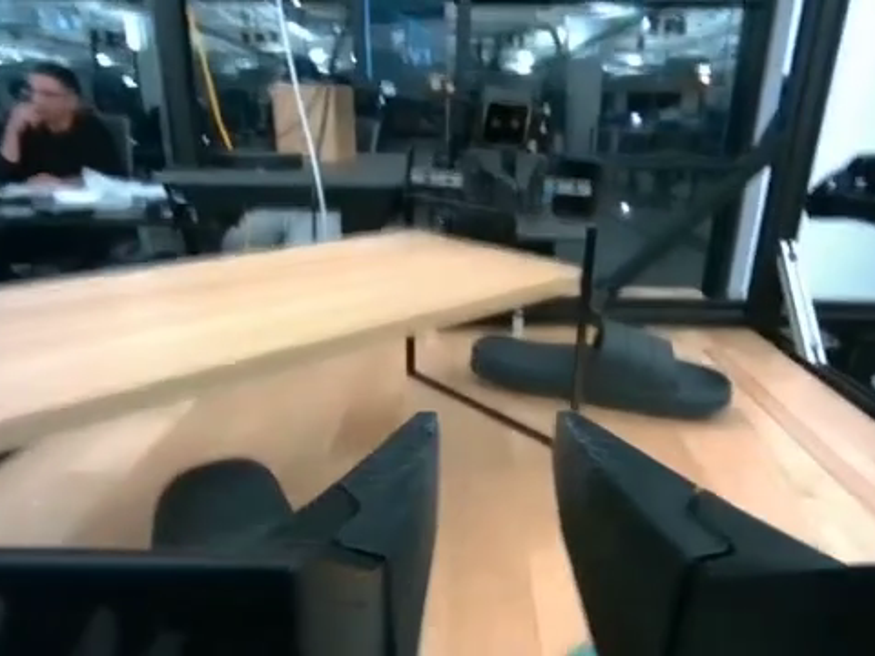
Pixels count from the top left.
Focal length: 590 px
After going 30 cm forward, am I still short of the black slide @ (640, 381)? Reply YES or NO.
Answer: YES
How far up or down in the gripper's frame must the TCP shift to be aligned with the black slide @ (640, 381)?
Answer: down: 16.2 cm
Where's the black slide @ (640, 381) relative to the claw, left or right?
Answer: right
